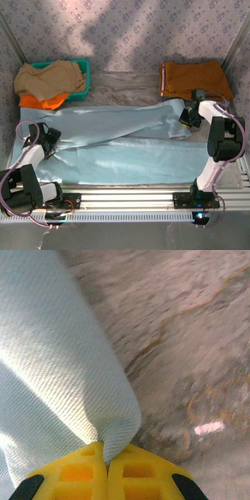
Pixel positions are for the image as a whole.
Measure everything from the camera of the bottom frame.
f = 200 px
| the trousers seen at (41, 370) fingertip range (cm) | 5.0 |
